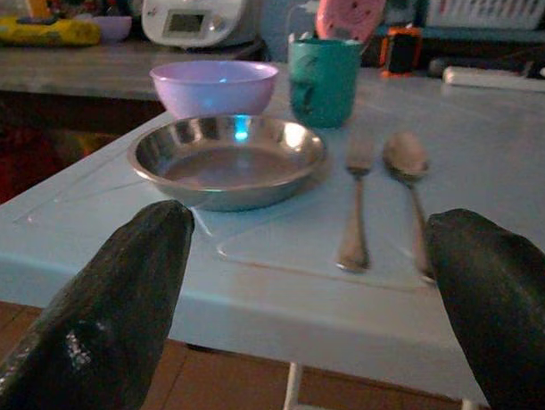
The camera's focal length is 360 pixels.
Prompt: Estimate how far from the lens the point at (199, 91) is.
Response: 33.9 cm.

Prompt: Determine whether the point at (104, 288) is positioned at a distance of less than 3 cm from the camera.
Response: Nope

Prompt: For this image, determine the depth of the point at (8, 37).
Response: Maybe 91.0 cm.

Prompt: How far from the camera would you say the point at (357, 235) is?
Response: Close to 22.7 cm.

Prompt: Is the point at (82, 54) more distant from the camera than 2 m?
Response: Nope

